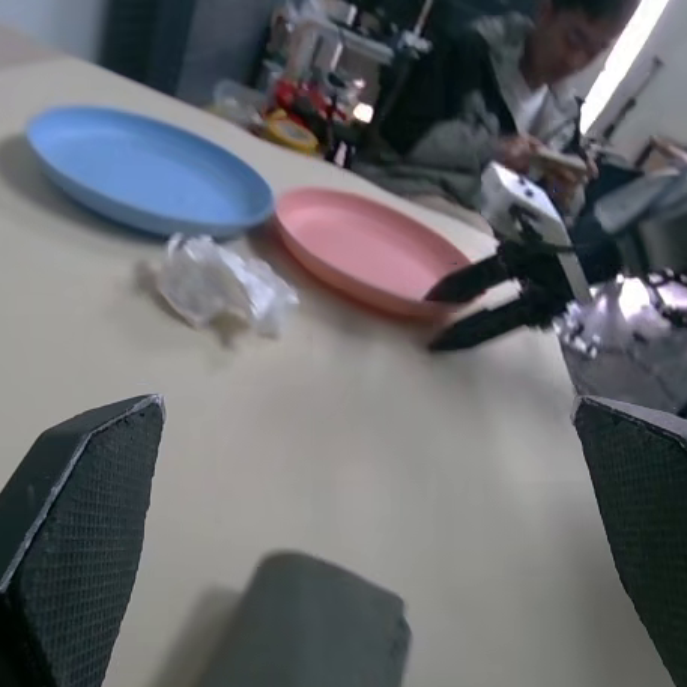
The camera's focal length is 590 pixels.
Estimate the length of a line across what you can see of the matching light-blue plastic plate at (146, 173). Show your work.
Real size ≈ 18.8 cm
Endpoints: (27, 132), (268, 217)
Size in the image = √((268 - 27)² + (217 - 132)²) = 256 px
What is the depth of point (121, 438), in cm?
8.5
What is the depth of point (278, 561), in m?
0.207
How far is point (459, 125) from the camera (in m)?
1.200
